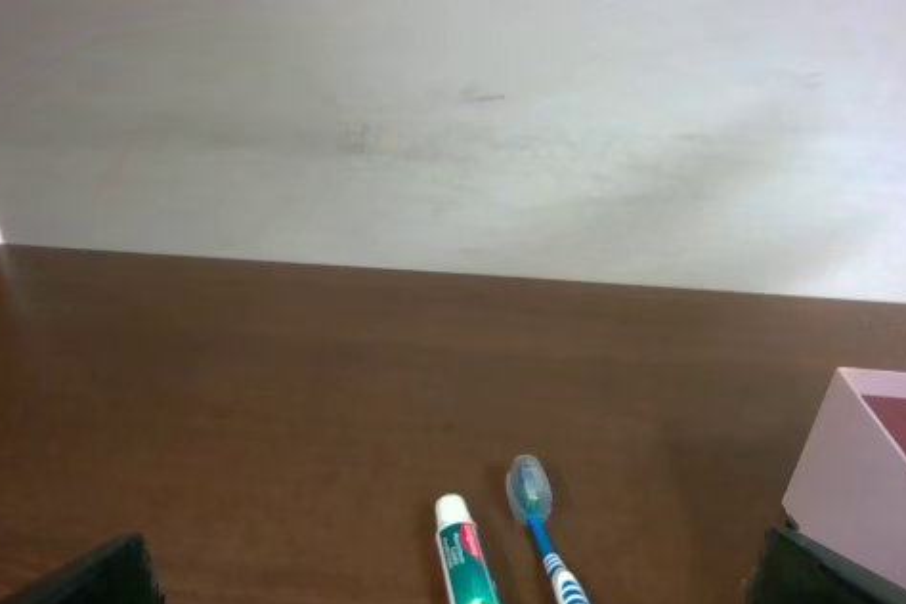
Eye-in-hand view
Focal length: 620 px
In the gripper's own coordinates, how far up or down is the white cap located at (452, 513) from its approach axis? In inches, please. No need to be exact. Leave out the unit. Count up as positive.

-5

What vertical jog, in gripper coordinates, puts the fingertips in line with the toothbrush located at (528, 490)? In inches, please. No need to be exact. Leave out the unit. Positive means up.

-6

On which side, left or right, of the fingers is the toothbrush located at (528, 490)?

right

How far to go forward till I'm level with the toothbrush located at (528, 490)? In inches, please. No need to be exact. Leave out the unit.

8

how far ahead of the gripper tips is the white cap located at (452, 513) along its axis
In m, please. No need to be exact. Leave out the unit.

0.17

